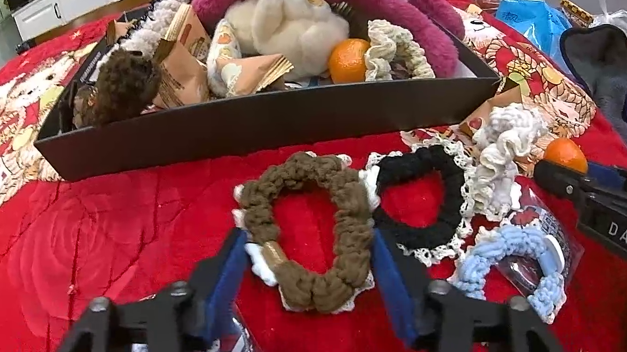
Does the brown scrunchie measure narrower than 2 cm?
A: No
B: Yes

A

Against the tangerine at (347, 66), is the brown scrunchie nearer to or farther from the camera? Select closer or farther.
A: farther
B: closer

B

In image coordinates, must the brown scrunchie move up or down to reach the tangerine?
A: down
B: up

B

